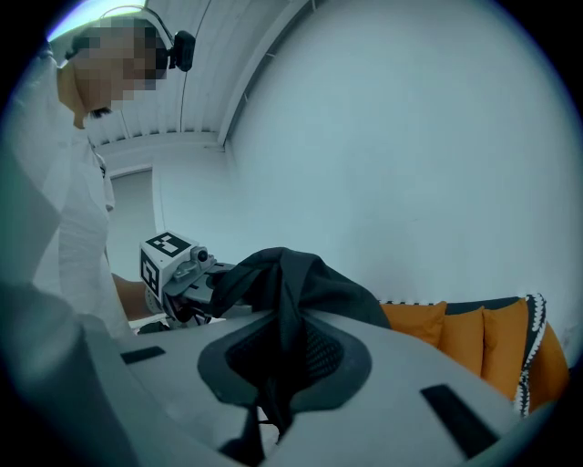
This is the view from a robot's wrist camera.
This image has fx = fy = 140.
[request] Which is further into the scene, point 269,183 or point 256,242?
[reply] In terms of distance to the camera, between point 269,183 and point 256,242 the larger belongs to point 256,242.
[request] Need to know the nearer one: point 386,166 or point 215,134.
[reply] In this photo, of point 386,166 and point 215,134, the one closer to the camera is point 386,166.
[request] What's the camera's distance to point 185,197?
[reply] Point 185,197 sits 4.3 ft from the camera.
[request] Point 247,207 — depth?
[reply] Measured from the camera, point 247,207 is 4.8 ft away.
